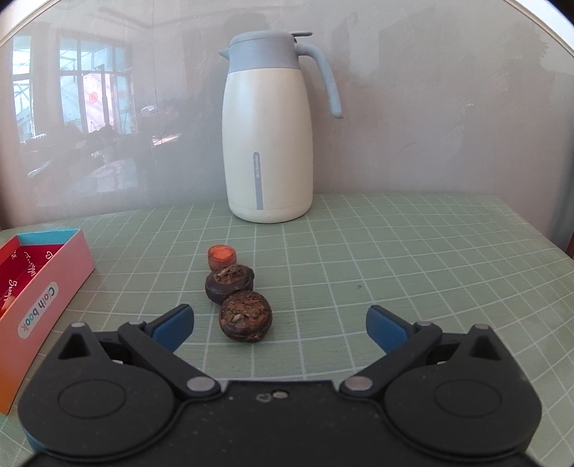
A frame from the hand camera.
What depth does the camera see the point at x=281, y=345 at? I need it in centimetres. Its depth is about 19.4 centimetres.
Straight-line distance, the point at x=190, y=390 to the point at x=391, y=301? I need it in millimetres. Close to 214 millimetres.
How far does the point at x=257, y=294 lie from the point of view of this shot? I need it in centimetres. It's roughly 21.0 centimetres from the lens.
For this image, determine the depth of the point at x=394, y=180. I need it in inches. Approximately 18.5 inches.
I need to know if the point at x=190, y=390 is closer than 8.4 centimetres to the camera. yes
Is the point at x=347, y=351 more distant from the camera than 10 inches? no
